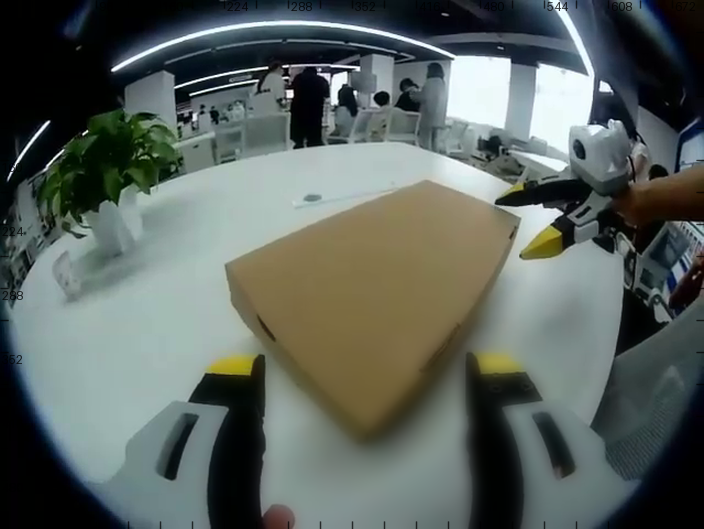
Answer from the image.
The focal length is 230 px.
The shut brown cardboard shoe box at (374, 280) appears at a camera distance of 0.5 feet.
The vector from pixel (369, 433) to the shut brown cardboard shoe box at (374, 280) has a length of 0.3 feet.
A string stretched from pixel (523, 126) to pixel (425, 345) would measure 16.6 feet.
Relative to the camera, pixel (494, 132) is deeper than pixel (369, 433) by 11.4 feet.
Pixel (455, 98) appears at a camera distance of 13.5 feet.
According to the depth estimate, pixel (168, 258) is 1.0 feet from the camera.
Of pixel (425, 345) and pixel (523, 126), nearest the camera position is pixel (425, 345).
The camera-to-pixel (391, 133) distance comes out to 8.5 feet.
